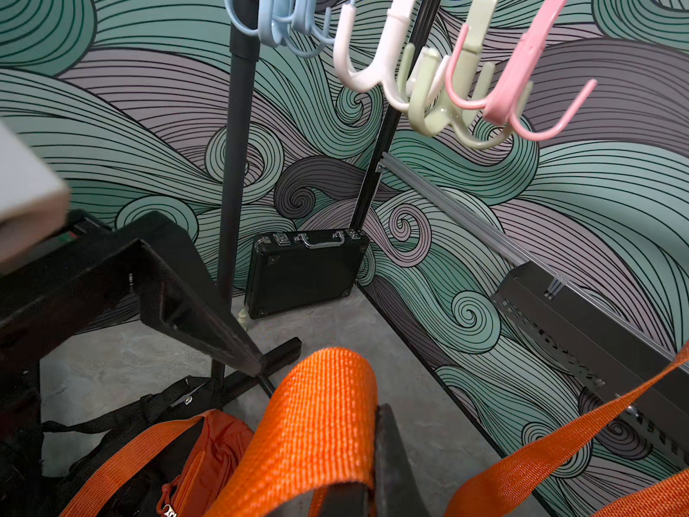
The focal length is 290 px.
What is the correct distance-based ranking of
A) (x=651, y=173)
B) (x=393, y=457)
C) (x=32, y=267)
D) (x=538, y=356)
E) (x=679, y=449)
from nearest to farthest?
(x=393, y=457), (x=32, y=267), (x=679, y=449), (x=651, y=173), (x=538, y=356)

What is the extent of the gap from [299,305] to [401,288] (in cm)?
30.6

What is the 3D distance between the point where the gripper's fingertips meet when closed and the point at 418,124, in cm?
14.9

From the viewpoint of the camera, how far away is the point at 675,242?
16.53 inches

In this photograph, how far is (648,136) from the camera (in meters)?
0.43

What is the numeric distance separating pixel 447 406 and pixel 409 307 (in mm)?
262

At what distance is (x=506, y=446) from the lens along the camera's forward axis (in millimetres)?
679

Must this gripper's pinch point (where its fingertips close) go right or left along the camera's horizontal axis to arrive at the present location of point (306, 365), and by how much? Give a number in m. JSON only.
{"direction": "left", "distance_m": 0.019}

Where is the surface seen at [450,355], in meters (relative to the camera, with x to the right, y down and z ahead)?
(0.290, 0.244, 0.769)

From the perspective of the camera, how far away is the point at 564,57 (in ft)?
1.62

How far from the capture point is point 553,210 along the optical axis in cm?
54.3

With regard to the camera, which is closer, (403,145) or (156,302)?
(156,302)

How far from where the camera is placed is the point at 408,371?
767mm

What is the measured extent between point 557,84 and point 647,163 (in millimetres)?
202

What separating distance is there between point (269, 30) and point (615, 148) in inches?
22.63

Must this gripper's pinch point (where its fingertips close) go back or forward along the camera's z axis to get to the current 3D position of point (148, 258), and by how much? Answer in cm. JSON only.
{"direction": "forward", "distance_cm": 4.8}

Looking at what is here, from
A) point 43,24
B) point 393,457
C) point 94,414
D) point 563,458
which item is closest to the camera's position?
point 393,457

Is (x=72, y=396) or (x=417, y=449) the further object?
(x=417, y=449)

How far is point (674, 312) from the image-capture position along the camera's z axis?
43.0 cm

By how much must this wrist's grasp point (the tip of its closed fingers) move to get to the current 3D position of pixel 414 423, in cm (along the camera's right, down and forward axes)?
(15.7, 30.3, 56.4)

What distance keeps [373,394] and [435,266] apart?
0.72 m

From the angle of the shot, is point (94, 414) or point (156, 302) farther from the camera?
point (94, 414)

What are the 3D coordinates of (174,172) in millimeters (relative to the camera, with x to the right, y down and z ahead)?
(-322, -154, 578)

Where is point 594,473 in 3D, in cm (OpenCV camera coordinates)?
(49.9, 40.1, 54.4)

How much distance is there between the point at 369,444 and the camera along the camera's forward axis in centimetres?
7.5

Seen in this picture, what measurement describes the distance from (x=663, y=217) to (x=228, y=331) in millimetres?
643

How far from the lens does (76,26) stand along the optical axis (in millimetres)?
406
